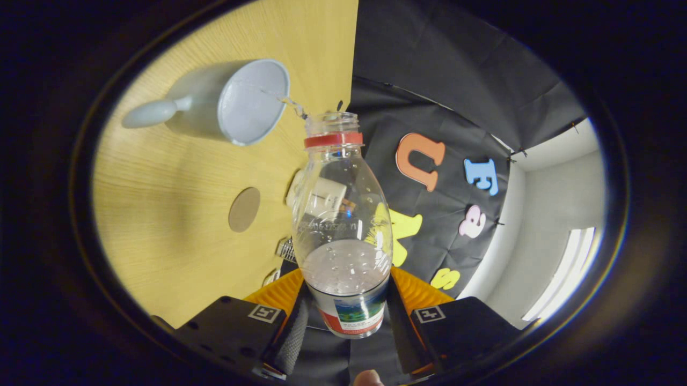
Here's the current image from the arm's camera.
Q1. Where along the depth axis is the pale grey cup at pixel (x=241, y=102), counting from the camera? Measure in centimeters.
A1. I'd say 10.1 cm.

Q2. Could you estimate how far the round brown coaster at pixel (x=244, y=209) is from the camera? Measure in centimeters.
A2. Depth: 35.1 cm.

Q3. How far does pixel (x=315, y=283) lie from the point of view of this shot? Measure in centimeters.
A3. It's about 9.6 cm away.

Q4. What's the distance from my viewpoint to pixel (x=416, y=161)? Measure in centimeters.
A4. Looks like 92.2 cm.

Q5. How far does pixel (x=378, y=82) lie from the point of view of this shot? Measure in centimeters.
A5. Around 84.6 cm.

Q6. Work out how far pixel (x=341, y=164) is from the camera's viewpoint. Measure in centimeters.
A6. Somewhere near 9.0 cm.

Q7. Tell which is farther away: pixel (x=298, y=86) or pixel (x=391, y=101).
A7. Pixel (x=391, y=101) is the more distant one.

